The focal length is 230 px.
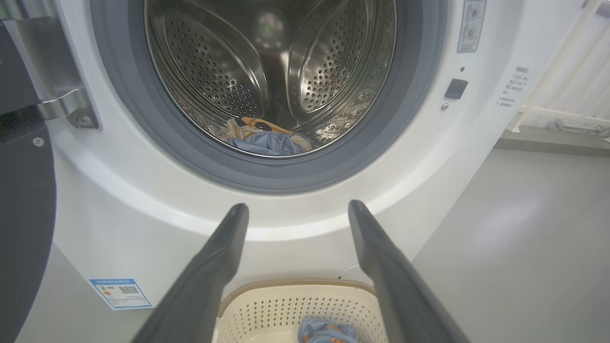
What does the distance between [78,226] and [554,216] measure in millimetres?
1312

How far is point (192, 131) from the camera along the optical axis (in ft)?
0.934

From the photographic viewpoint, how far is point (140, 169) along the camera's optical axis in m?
0.256

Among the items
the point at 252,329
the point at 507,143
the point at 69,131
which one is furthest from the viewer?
the point at 507,143

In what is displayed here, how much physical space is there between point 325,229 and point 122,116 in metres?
0.287

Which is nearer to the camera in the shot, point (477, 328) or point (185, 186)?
point (185, 186)

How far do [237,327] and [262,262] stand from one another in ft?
0.368

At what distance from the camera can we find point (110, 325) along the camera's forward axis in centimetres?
38.8

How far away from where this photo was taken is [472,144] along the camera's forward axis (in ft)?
0.965

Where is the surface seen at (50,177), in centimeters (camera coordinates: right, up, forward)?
(-21.3, -1.0, 18.3)

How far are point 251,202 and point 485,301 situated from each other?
58.7cm

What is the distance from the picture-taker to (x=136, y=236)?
29.4cm

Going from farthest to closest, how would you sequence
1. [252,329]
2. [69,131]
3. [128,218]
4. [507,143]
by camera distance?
[507,143]
[252,329]
[128,218]
[69,131]

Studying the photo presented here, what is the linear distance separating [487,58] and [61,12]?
0.391m

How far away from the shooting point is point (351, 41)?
48.8 centimetres

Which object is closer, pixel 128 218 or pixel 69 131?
pixel 69 131

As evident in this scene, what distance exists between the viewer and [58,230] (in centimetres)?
27.2

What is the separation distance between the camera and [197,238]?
31.4 cm

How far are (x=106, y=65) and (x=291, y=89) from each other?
1.269ft

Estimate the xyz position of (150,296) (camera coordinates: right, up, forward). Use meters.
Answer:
(-0.264, -0.225, 0.386)

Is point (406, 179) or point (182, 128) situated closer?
point (182, 128)

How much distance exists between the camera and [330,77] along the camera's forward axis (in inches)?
20.80

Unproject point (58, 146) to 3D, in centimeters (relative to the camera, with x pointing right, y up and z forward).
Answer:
(-23.7, 1.8, 21.2)
